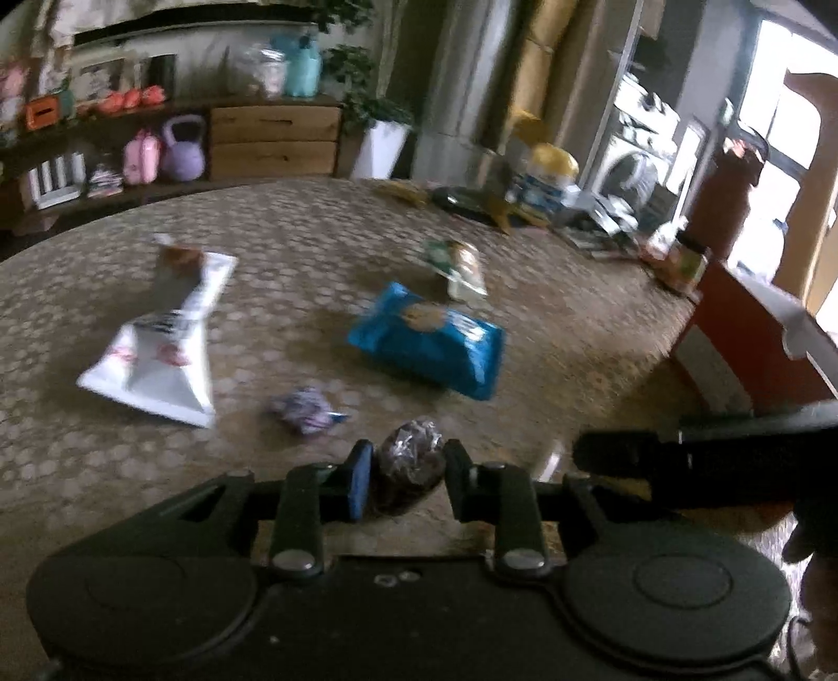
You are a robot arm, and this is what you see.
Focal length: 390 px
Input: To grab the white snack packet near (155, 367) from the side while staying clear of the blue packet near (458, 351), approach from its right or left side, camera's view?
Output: left
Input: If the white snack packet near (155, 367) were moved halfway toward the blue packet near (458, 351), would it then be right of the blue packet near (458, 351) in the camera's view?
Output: no
